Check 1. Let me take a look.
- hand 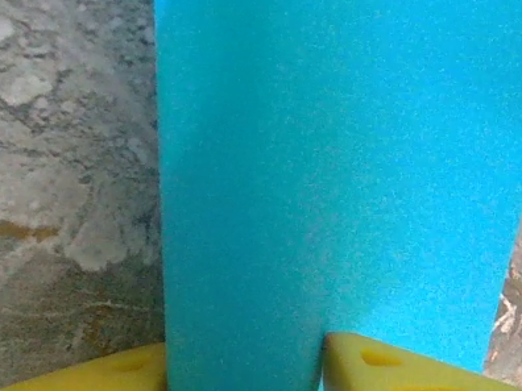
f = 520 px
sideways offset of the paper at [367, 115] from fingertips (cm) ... 1.8 right
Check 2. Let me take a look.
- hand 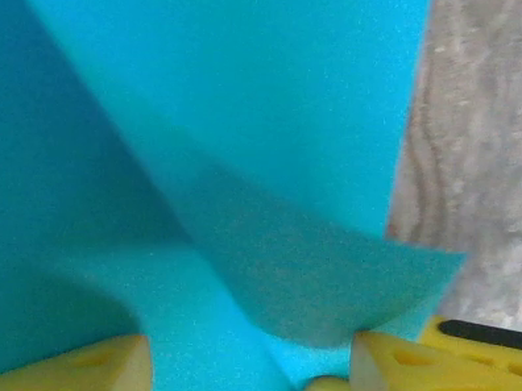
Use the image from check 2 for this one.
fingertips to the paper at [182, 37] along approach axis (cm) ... 0.9
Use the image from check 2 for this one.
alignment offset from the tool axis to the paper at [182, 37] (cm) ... 1.0 left, 5.6 up
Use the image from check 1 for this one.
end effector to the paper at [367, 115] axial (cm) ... 0.7
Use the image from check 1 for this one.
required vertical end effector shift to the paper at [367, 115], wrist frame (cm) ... 4.5 up
